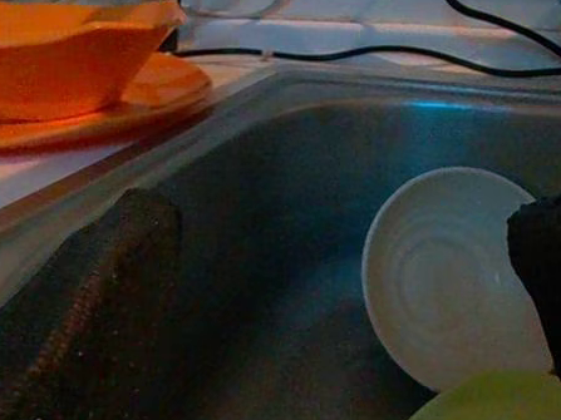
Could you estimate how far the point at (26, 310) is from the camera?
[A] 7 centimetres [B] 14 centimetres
A
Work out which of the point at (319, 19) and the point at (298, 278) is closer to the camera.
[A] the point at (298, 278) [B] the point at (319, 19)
A
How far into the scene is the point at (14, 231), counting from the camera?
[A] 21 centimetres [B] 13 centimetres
A
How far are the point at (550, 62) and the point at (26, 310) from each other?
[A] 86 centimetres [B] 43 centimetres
B
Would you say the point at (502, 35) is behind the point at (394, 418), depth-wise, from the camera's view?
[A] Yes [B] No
A
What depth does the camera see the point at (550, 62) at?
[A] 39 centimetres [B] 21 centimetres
A
